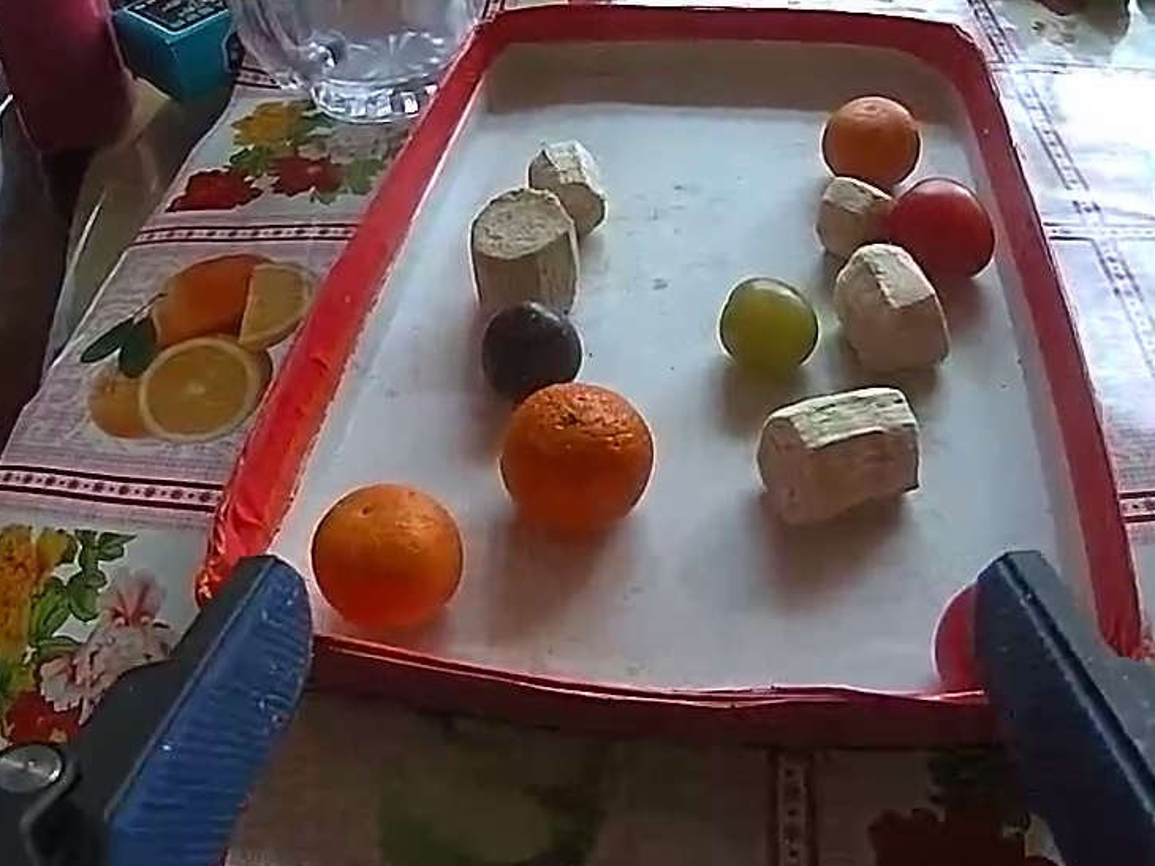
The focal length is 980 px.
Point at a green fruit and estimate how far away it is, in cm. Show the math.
Location: (769, 325)
Endpoints: (724, 305), (815, 346)
Apparent span = √((815 - 724)² + (346 - 305)²) = 100 px
Real span ≈ 2.8 cm
Depth = focal length × real span / apparent span = 980 × 2.8 / 100 = 27.4 cm
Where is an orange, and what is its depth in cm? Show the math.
Location: (576, 447)
Endpoints: (500, 458), (652, 458)
Apparent span = 652 - 500 = 152 px
Real span ≈ 3.6 cm
Depth = focal length × real span / apparent span = 980 × 3.6 / 152 = 23.2 cm
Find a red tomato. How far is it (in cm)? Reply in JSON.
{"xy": [937, 217], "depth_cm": 29.0}
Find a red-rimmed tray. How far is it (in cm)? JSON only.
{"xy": [708, 618], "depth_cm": 21.7}
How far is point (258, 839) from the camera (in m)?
0.176
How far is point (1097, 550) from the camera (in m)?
0.202
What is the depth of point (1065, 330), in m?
0.248
